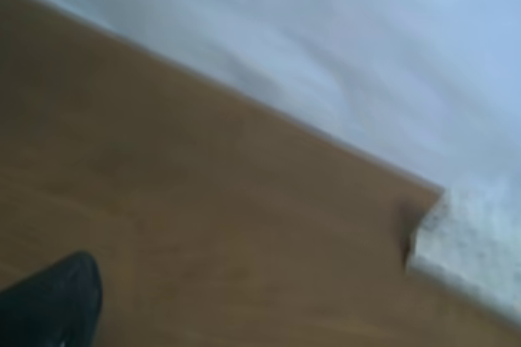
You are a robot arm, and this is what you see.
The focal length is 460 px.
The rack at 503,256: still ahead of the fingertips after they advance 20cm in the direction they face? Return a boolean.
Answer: True
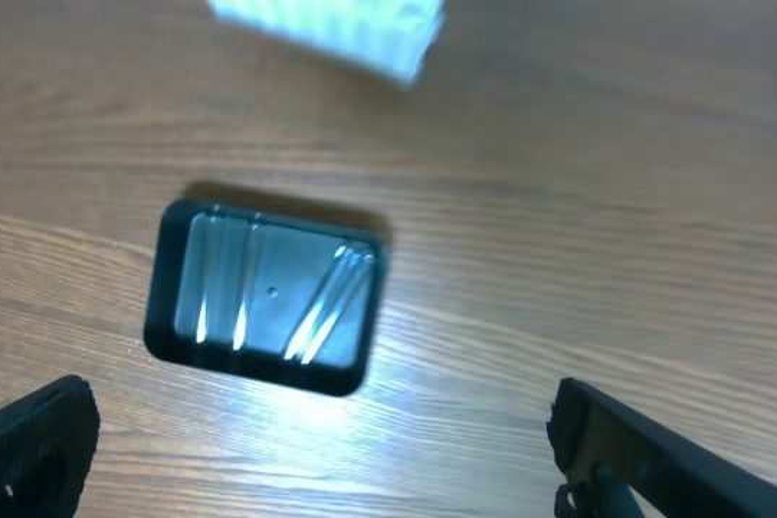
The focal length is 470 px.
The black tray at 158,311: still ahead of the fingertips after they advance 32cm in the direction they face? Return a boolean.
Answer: False
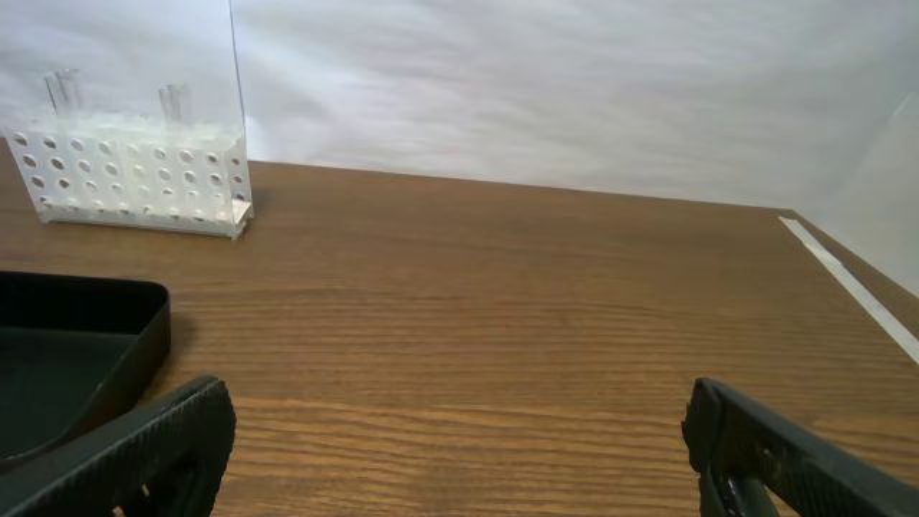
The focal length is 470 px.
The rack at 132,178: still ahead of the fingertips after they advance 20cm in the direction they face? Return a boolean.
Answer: True
